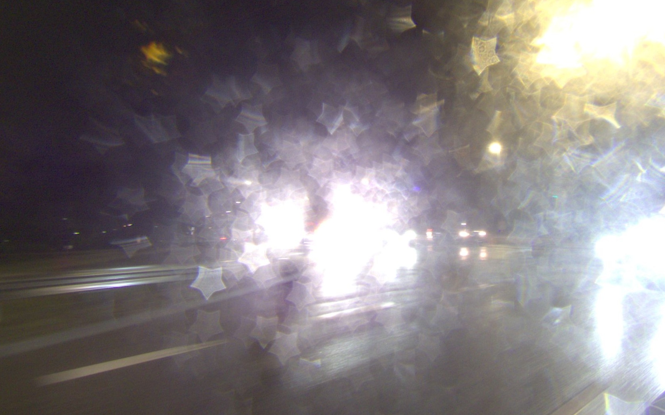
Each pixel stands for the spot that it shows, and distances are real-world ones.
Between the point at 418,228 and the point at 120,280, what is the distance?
58.3m

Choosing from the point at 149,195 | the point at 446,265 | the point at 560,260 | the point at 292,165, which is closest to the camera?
the point at 446,265

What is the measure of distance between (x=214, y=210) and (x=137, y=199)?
1412 cm

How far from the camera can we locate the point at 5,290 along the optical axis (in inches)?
186

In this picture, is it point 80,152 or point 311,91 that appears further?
point 80,152

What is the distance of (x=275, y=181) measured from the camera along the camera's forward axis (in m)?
16.4

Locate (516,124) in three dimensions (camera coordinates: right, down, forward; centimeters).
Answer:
(2072, -904, 4420)

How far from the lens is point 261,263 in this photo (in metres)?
10.2

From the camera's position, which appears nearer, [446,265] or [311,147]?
[446,265]

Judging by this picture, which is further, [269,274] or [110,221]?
[110,221]

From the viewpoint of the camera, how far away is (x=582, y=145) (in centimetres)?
3984

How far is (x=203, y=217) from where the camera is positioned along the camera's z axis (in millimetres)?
76883

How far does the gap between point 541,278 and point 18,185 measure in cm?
6140

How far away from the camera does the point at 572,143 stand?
3896cm

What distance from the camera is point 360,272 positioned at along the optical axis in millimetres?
9735

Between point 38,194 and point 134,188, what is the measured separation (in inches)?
539

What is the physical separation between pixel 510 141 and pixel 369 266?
39263mm

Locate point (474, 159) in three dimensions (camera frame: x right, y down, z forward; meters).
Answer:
(16.51, -5.37, 45.61)

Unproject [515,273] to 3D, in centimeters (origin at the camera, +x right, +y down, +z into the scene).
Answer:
(451, 156, 965)

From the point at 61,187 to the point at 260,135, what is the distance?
163ft

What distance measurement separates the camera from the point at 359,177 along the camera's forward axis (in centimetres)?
7930

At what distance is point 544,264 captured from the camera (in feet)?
37.1

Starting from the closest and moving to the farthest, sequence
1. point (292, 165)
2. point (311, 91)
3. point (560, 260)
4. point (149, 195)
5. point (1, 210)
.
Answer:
point (311, 91) → point (560, 260) → point (292, 165) → point (1, 210) → point (149, 195)
